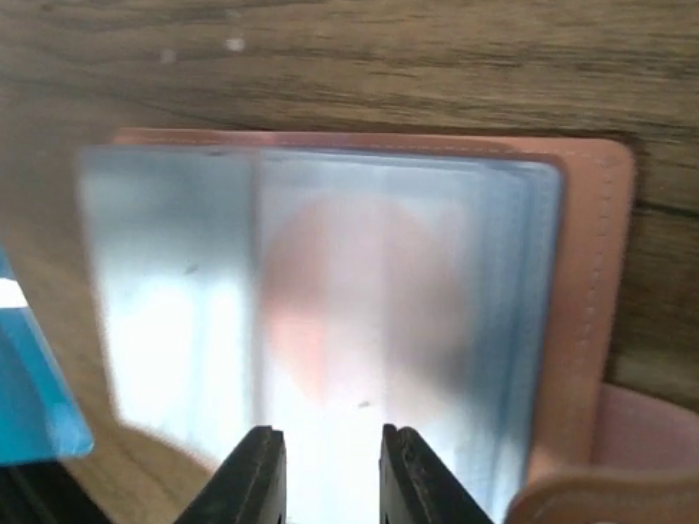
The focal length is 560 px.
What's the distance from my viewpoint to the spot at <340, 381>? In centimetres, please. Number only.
12.5
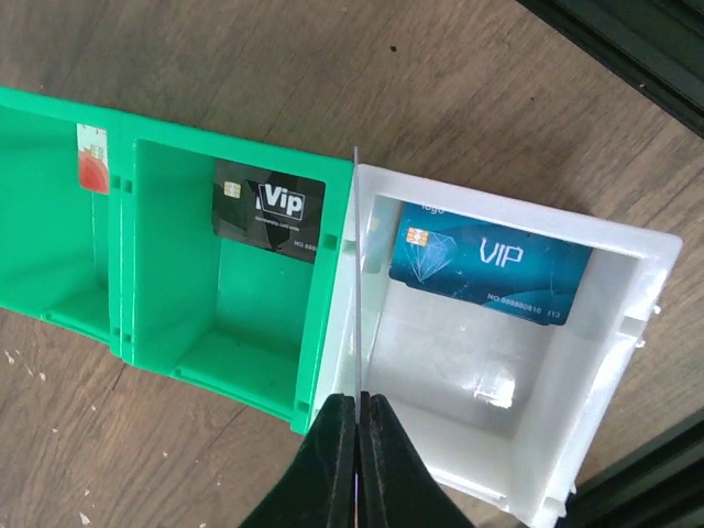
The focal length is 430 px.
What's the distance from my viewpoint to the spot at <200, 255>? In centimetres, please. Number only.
28.0
